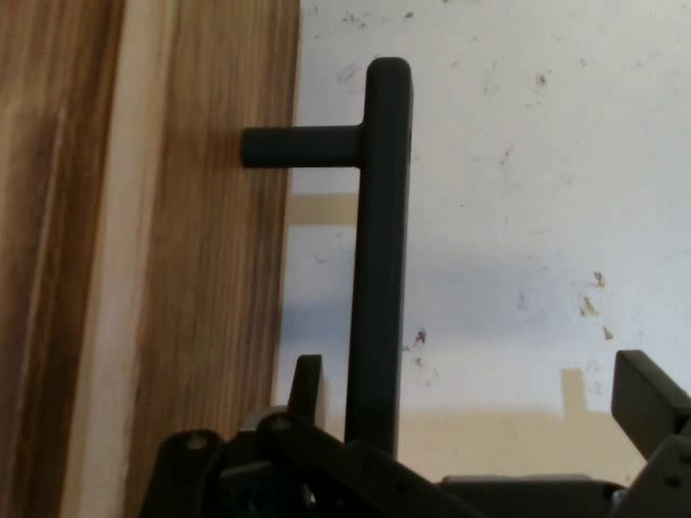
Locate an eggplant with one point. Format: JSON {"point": null}
Kindly provide the distance between the surface at (236,499) and the surface at (38,459). Use cm. Format: JSON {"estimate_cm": 5.2}
Estimate depth: the surface at (424,135). Use cm. Format: JSON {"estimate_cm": 28.2}
I need to know: is the black bar handle at (378,260) over 50 centimeters from the camera? Format: JSON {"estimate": false}
